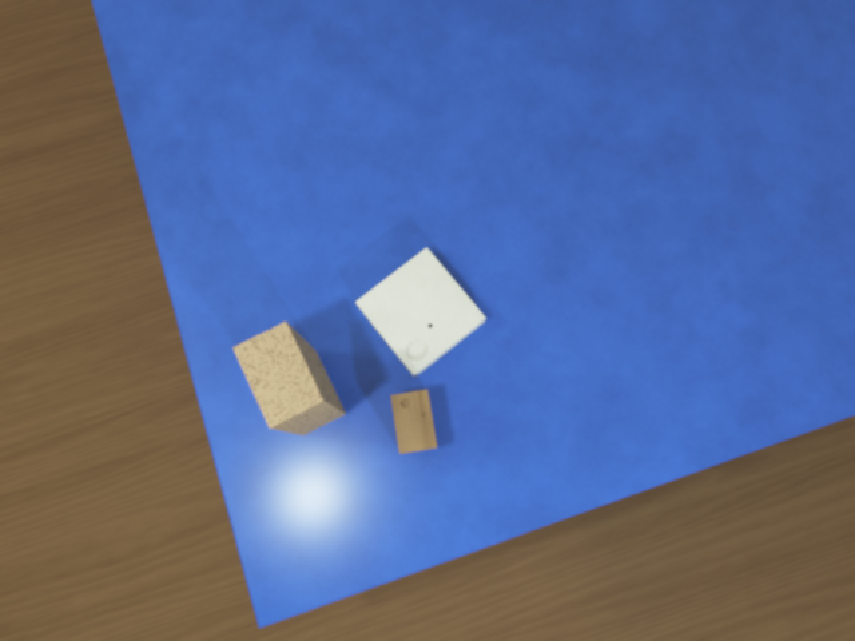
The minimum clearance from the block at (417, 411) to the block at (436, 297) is 21 mm.
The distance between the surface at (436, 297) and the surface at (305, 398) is 226 mm.
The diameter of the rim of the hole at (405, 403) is 10 mm.
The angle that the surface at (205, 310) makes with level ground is 0 deg.
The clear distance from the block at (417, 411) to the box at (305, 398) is 54 mm.
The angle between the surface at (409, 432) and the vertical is 90 deg.
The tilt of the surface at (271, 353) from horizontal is 0 deg.
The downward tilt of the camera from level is 78 deg.
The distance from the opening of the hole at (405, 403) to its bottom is 5 mm.
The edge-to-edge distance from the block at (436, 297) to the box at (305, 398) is 70 mm.
